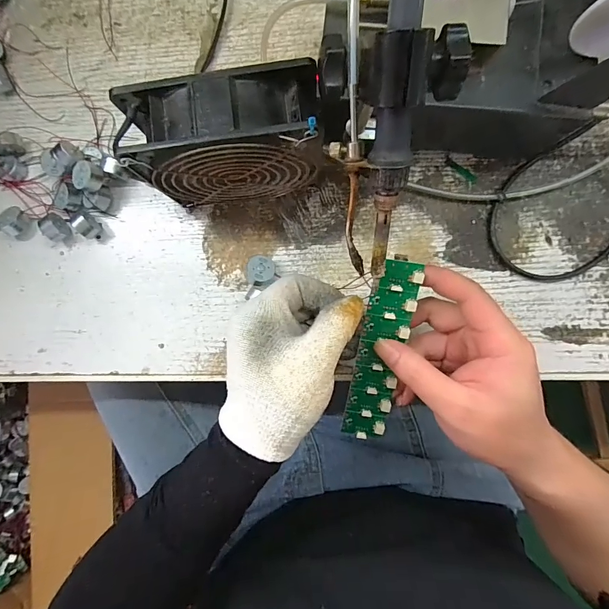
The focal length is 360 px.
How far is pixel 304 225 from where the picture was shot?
30.8 centimetres

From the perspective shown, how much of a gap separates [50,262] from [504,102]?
37.8 centimetres

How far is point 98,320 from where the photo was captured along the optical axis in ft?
1.00

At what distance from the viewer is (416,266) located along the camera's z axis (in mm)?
239

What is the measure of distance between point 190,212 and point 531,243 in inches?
11.31

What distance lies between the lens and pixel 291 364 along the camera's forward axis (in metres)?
0.22

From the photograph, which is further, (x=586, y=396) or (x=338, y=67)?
(x=586, y=396)

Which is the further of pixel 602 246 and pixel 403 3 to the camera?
pixel 602 246

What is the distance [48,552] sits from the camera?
48.3cm

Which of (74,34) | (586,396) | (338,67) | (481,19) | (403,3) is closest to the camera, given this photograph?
(403,3)

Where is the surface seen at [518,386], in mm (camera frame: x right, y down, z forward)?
(123, 46, 226)

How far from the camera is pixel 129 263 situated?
1.002 ft

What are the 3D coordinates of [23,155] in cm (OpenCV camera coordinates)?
(-25.7, -13.6, 29.8)

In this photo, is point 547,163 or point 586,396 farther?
point 586,396

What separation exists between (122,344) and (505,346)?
0.29 meters

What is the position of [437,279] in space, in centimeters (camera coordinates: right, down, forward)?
(8.4, -1.8, 23.8)

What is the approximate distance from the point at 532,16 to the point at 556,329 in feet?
0.75

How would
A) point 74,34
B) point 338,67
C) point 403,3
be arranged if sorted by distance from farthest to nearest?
point 74,34 → point 338,67 → point 403,3

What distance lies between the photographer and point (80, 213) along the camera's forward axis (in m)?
0.29

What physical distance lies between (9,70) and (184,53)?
16.4 centimetres

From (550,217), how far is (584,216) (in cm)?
2.6

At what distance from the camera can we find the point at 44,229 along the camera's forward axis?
0.28 m

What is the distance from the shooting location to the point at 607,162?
0.30 metres
